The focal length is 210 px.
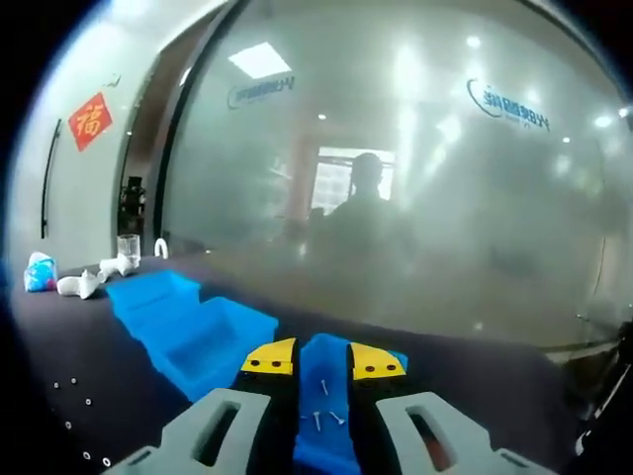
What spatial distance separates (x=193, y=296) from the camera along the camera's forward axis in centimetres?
29.8

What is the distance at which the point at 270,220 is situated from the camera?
0.460 m

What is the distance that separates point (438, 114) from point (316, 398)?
1.671 ft

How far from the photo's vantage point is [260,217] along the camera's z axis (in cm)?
46.7

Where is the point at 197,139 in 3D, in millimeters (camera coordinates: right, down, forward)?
(-426, -341, 526)

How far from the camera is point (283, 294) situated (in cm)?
47.6

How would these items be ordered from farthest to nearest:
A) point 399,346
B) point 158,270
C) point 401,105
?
point 158,270, point 401,105, point 399,346

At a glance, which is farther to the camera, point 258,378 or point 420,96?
point 420,96

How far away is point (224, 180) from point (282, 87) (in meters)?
0.290

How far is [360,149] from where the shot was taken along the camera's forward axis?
1.245 feet

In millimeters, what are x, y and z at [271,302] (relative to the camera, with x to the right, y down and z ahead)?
(-121, 128, 432)

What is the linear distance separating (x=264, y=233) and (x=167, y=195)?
0.499 metres

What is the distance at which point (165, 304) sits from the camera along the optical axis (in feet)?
0.792

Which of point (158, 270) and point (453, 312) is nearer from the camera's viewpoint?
point (453, 312)

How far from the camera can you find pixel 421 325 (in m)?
0.380

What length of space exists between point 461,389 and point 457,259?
238 millimetres

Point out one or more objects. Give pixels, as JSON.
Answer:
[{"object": "frosted glass wall", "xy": [396, 198]}, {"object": "blue bin", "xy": [326, 435]}, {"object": "red sign", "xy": [90, 120]}]

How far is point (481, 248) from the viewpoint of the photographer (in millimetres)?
327
